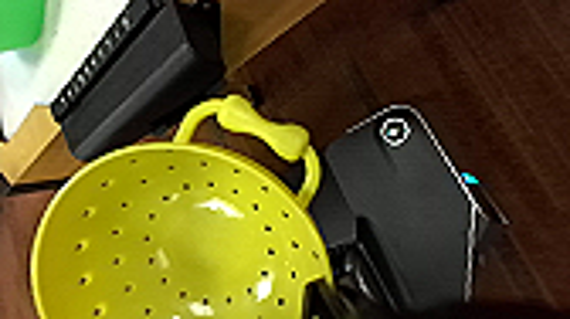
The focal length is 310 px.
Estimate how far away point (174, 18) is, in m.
0.244
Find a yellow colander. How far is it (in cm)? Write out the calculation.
Position in the image: (171, 242)
Edges: (49, 207), (307, 207)
Size in the image = 307 - 49 = 258 px
Physical size ~ 14.1 cm
Distance from the camera = focal length * physical size / size in the image = 310 * 14.1 / 258 = 16.9 cm
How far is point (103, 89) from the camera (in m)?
0.309
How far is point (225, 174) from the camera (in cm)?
17.7
